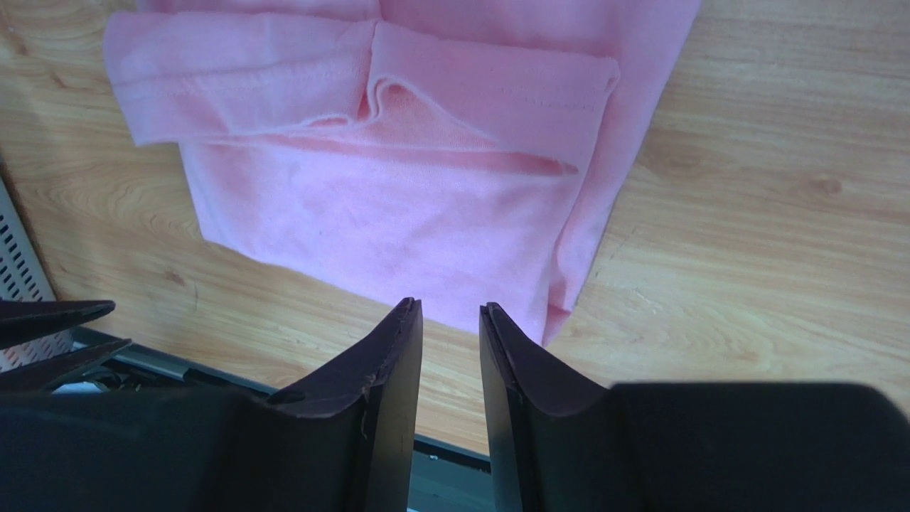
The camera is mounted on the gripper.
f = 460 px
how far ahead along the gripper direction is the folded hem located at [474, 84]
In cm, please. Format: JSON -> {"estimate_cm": 5.5}
